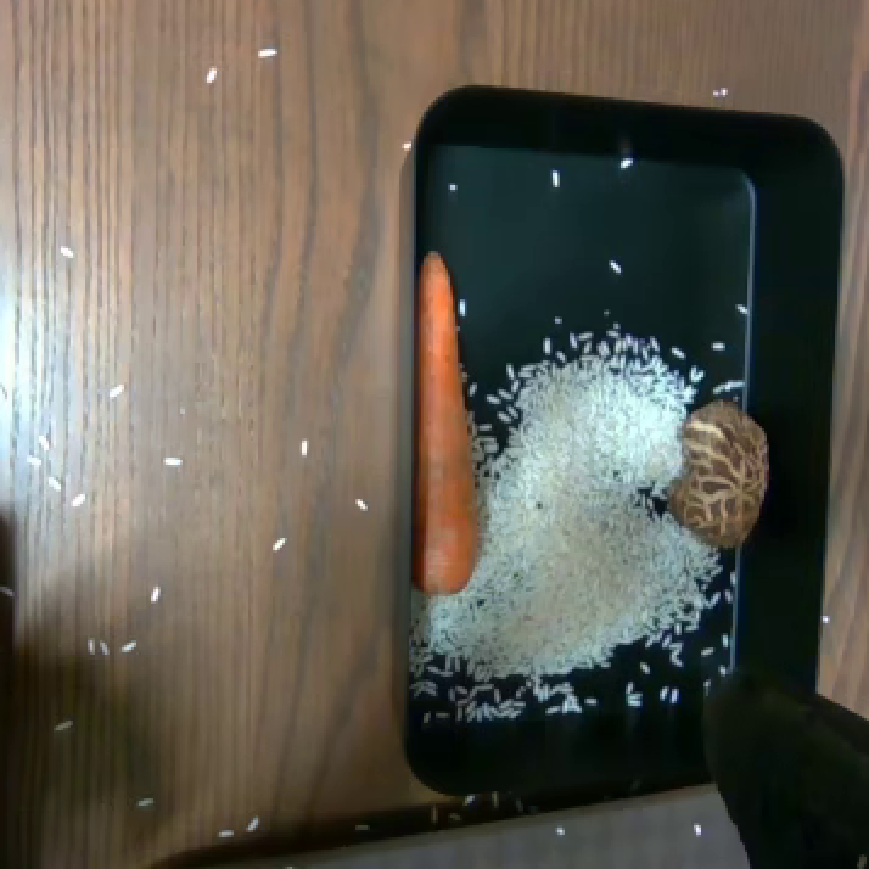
- Does the shallow black rectangular tray near 711,215 lie left or right of the jaws? Reply in plain English.
- right
- if the hand moves 5 in straight ahead, does it still fall short of the shallow black rectangular tray near 711,215
- Yep
- Which way must you shift to be aligned with the carrot near 446,495: left or right? Reply in plain English.
- Confirmed: right.
- Going 10 in along the direction the fingers point: short of the carrot near 446,495 still?
- Nope
